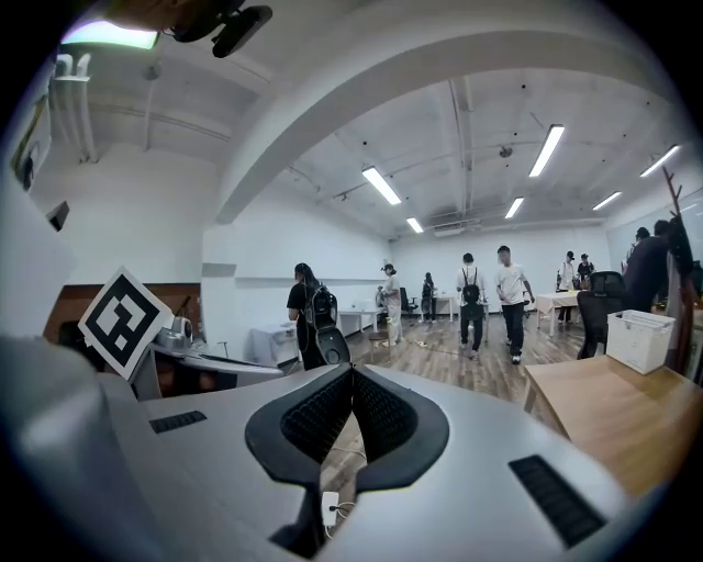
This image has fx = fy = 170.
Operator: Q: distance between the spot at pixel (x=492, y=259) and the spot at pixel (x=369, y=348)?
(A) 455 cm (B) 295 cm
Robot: (A)
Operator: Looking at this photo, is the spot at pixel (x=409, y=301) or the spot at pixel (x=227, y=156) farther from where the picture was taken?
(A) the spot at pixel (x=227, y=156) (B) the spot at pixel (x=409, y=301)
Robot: (B)
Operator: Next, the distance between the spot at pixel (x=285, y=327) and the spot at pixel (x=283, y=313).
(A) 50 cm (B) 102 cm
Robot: (A)
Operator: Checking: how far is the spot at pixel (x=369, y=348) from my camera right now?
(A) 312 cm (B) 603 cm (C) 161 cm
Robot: (A)
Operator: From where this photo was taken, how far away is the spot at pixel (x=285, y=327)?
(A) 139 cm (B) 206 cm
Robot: (B)
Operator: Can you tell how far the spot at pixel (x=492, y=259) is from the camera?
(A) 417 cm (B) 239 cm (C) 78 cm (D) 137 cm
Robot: (A)
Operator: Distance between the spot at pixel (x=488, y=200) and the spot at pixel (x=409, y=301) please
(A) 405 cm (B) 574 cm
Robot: (A)
